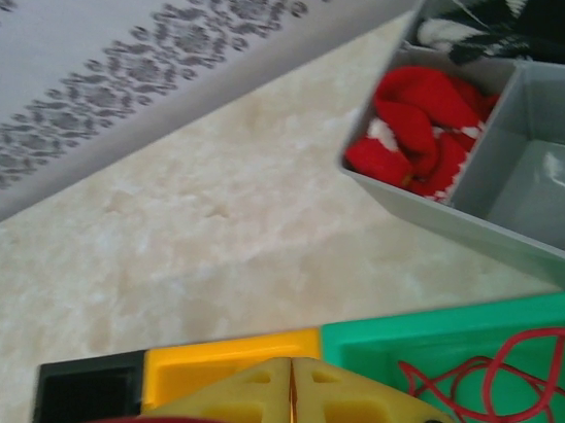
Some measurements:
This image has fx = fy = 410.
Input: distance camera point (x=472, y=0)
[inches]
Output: Around 8.3 inches.
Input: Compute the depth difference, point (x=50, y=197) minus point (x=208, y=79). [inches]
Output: Around 6.0 inches.
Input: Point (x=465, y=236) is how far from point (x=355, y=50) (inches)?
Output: Around 7.8 inches.
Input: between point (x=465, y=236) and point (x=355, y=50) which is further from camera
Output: Point (x=355, y=50).
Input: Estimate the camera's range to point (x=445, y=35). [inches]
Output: Around 8.0 inches.
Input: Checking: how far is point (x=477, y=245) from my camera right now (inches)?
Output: Around 8.6 inches.
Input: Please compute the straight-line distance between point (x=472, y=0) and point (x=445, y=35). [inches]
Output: Around 1.1 inches.
